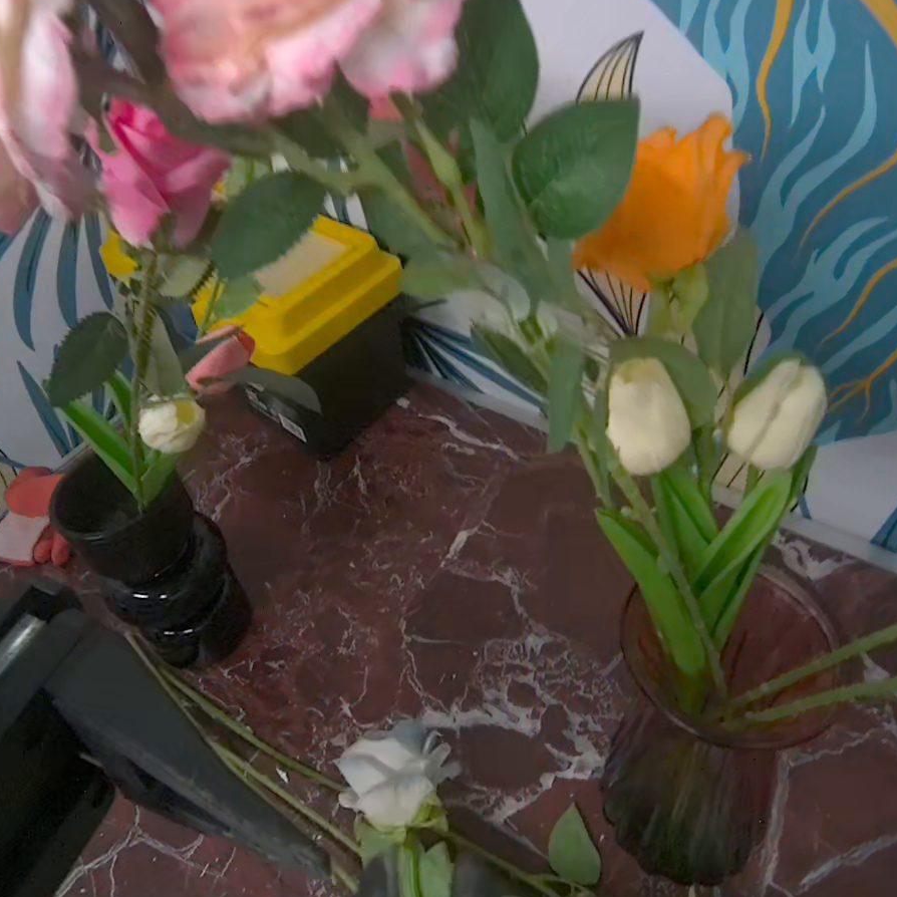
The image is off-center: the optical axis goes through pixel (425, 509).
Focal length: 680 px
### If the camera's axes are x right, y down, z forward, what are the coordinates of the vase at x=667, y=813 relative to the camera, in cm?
[14.4, 17.0, 39.2]

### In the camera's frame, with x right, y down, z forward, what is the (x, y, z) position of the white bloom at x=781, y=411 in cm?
[14.5, -3.3, 27.1]

